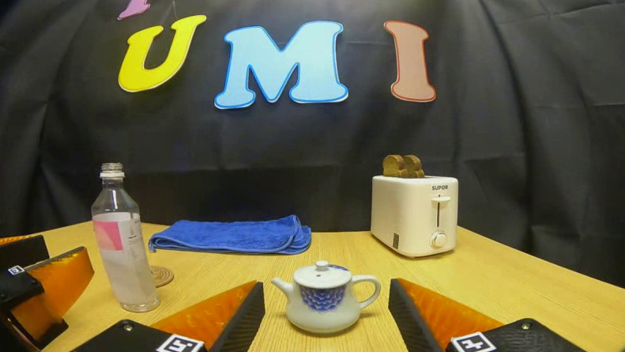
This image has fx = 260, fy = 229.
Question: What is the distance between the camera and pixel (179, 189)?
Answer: approximately 25.1 in

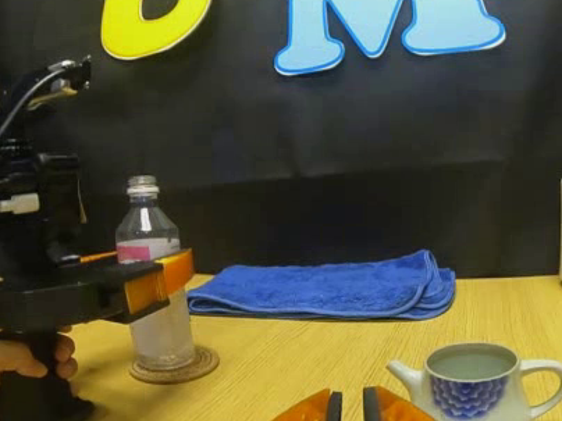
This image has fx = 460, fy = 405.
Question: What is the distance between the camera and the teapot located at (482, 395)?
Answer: approximately 8.2 in

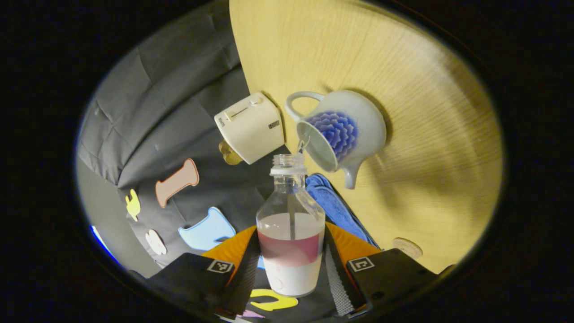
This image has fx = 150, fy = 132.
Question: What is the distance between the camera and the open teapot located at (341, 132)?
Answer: approximately 5.0 in

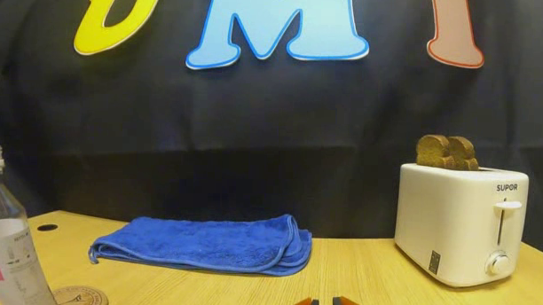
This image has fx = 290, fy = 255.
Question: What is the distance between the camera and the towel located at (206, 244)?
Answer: approximately 16.1 in

